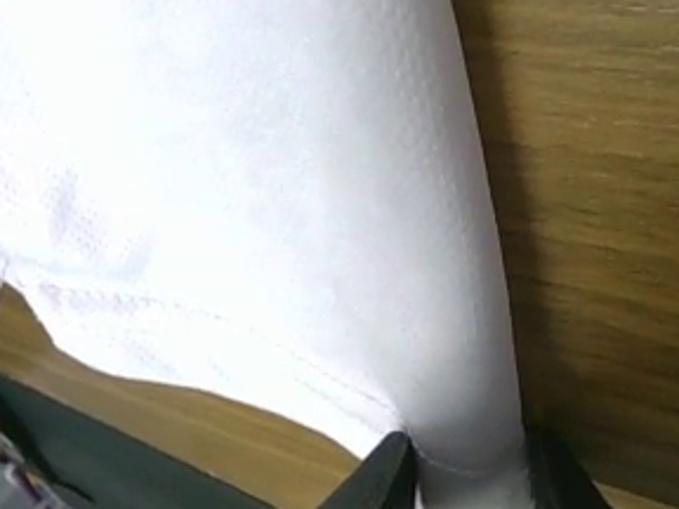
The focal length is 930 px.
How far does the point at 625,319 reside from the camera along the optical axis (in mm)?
110

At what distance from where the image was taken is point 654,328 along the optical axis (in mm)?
107

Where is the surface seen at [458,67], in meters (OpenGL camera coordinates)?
(0.013, 0.020, -0.098)

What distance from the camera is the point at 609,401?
123mm

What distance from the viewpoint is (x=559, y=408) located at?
13.3 centimetres

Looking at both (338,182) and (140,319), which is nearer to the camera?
(338,182)

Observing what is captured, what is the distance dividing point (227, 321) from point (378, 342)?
4.1 centimetres

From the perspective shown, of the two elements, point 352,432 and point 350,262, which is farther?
point 352,432

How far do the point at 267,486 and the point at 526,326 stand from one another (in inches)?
6.03

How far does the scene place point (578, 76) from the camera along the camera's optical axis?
0.090 m

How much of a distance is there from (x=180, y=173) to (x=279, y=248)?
1.9 centimetres

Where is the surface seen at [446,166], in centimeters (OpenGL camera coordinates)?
(1.2, 1.0, -10.4)

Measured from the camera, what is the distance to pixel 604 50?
3.38 inches

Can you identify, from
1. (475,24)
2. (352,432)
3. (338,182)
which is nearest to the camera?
(475,24)

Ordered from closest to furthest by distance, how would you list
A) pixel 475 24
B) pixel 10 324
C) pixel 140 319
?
pixel 475 24, pixel 140 319, pixel 10 324

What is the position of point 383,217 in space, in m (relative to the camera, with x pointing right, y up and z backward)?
(0.006, 0.004, -0.115)

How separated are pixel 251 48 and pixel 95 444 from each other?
0.282 m

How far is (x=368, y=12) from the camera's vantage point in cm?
9.5

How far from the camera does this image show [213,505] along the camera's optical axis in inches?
12.40

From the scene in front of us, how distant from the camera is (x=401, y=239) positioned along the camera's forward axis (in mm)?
114

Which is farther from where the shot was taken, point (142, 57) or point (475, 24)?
point (142, 57)

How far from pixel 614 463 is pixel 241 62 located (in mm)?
77

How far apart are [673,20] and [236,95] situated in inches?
2.33
